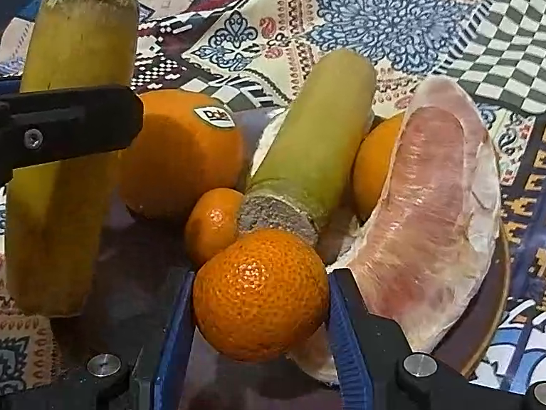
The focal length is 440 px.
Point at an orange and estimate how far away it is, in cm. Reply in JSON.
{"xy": [262, 294], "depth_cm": 10.1}
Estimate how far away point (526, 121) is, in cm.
20.4
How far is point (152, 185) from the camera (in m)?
0.18
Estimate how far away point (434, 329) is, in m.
0.12
